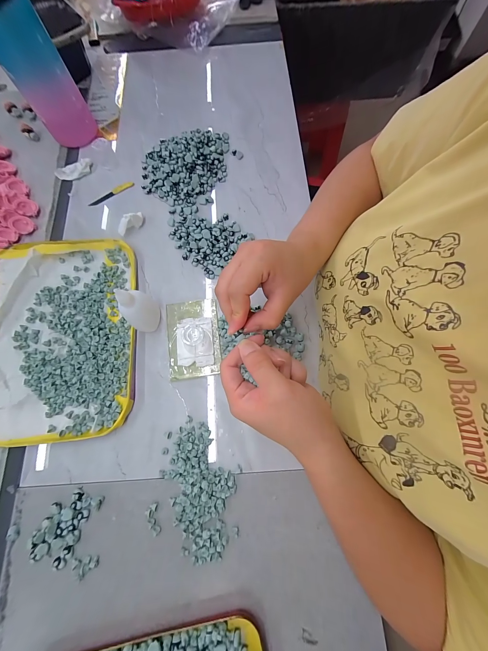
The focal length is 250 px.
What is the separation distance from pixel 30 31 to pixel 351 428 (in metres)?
0.613

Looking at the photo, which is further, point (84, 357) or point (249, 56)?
point (249, 56)

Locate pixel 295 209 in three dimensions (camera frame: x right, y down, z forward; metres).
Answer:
(0.083, -0.188, 0.396)

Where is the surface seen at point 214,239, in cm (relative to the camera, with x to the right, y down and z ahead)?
(-4.4, -12.8, 36.6)

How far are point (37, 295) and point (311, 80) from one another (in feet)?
3.388

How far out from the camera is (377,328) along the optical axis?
211 millimetres

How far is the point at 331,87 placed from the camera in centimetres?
83.2

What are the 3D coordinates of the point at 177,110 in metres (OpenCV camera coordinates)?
(-0.129, -0.421, 0.480)

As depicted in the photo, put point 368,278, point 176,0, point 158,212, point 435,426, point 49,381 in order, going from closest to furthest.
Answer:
point 435,426
point 368,278
point 49,381
point 158,212
point 176,0

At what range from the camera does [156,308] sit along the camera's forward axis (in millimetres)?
326

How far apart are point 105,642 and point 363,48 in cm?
135.1

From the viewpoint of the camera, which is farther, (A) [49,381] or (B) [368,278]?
(A) [49,381]

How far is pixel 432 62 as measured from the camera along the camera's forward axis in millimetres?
822

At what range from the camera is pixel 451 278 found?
0.548 ft

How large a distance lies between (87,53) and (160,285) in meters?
0.611

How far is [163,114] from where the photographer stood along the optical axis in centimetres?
47.5

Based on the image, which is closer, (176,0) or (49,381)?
(49,381)

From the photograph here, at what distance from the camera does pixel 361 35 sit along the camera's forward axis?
0.713m

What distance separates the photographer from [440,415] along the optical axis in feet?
0.564

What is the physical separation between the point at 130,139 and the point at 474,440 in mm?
629

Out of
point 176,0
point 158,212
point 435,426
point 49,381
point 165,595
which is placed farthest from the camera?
point 176,0

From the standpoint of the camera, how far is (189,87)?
49.3 cm

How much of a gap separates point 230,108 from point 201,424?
56.4cm
